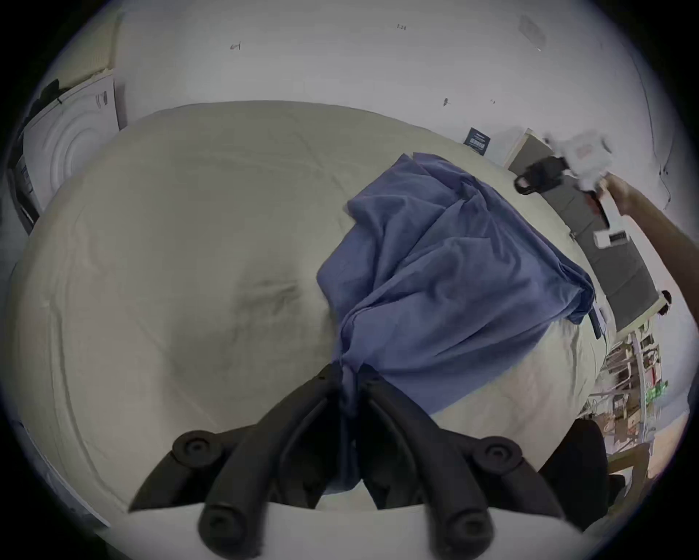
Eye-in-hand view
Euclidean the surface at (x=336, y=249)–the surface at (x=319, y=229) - 1.2 inches
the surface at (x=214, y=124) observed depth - 13.3 inches
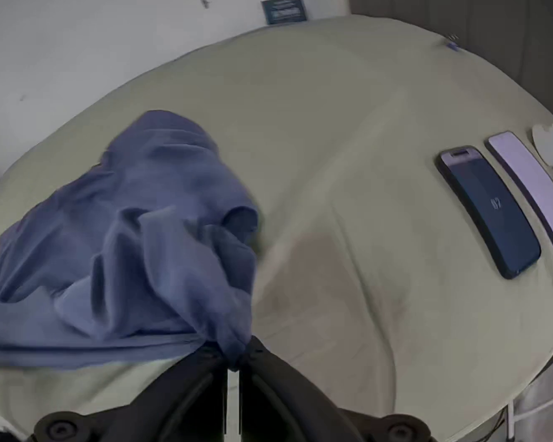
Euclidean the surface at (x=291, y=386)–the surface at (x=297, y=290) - 4.4 inches
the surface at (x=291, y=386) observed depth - 2.5 inches
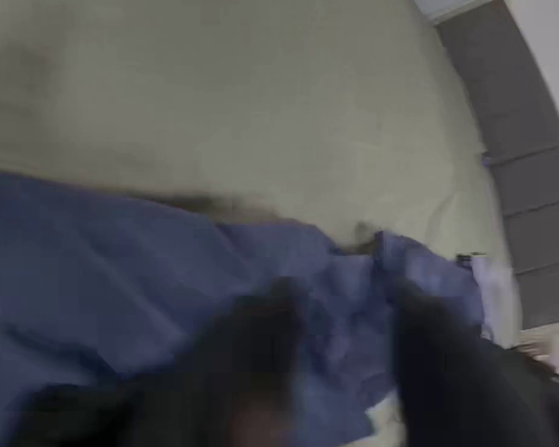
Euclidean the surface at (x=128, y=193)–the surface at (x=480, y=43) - 47.9 inches
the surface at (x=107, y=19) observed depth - 6.3 inches
